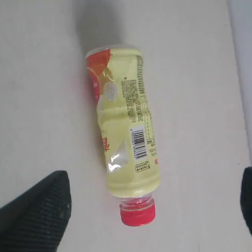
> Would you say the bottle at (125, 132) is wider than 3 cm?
Yes
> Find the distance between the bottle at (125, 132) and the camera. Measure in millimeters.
271
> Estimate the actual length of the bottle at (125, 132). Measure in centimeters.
19.4
